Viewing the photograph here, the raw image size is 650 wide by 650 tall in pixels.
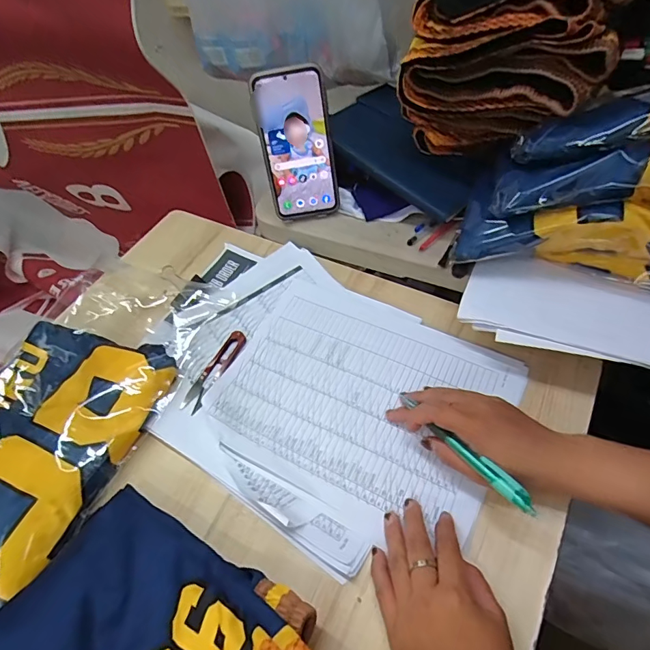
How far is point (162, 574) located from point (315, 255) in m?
0.382

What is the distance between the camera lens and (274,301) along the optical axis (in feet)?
1.728

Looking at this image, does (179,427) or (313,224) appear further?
(313,224)

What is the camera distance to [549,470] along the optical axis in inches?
13.46

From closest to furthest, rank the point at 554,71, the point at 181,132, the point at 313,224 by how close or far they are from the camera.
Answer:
the point at 554,71
the point at 313,224
the point at 181,132

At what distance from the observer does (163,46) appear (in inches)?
48.47

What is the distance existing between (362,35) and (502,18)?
0.191 meters

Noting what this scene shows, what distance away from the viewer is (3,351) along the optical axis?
146.0cm

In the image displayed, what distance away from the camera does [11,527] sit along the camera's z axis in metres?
0.374

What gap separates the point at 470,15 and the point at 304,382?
1.302 feet

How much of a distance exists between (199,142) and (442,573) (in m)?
1.034

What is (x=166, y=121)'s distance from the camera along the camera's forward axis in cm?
103.3

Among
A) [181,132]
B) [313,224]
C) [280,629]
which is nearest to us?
[280,629]

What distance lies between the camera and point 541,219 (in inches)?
15.89

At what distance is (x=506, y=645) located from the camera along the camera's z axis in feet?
0.972

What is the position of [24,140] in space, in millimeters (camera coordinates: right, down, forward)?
(-817, -503, 1186)

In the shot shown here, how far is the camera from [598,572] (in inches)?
24.55

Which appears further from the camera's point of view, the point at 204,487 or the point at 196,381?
the point at 196,381

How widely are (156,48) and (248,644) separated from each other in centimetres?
144.9

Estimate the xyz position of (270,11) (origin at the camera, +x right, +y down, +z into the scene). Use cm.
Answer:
(-6.7, -38.9, 54.0)

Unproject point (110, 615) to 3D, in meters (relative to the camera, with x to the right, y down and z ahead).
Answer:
(-0.157, 0.213, 0.320)

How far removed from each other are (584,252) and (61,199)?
152.6 cm
